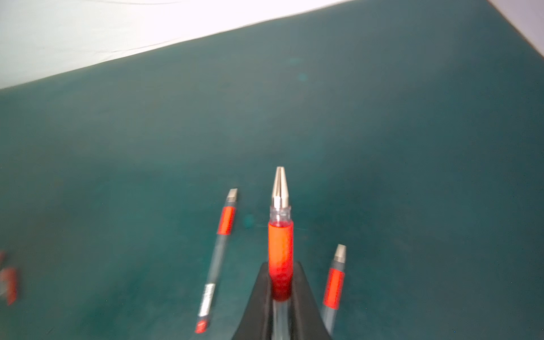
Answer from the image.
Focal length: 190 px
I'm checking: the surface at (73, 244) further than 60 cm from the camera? no
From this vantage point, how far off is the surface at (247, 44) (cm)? 37.2 cm
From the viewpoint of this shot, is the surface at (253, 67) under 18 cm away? no
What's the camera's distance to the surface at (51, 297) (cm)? 23.4 cm
